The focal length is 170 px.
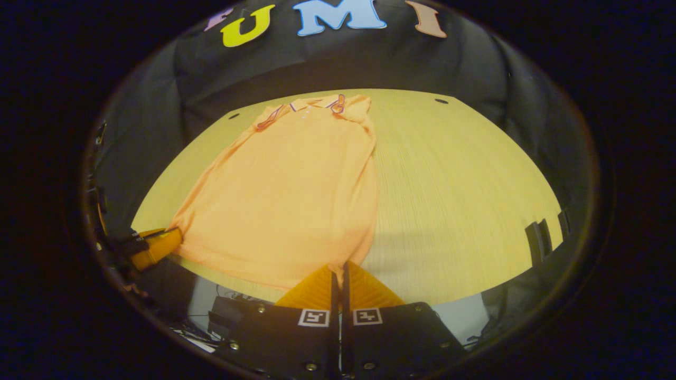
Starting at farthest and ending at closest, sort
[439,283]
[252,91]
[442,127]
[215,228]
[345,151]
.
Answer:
[252,91], [442,127], [345,151], [215,228], [439,283]

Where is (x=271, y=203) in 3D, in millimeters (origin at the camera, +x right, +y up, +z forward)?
(-88, -13, 211)

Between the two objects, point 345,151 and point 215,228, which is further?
point 345,151

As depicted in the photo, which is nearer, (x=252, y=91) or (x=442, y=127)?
(x=442, y=127)

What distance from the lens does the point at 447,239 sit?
15.5cm

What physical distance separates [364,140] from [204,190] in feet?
1.03

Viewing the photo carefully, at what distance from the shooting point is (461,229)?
0.522 ft

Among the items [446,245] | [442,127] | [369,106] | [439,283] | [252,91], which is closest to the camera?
[439,283]

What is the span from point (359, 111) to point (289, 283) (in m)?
0.42

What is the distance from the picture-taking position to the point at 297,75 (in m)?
0.52

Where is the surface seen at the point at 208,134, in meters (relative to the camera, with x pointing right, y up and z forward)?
(-0.500, 0.262, 0.462)

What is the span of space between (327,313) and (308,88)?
2.579 feet

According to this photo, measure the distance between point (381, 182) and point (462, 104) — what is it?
0.62 meters

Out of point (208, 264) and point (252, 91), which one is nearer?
point (208, 264)

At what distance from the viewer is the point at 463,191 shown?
193mm

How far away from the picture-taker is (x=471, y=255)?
0.443ft

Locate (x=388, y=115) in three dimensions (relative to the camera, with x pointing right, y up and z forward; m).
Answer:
(0.123, 0.221, 0.357)

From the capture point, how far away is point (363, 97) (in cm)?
40.7

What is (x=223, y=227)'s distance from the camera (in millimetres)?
191

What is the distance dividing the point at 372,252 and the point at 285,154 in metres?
0.23

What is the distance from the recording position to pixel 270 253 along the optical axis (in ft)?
0.55

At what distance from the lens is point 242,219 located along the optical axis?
0.647ft

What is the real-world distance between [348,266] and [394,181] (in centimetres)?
14.2
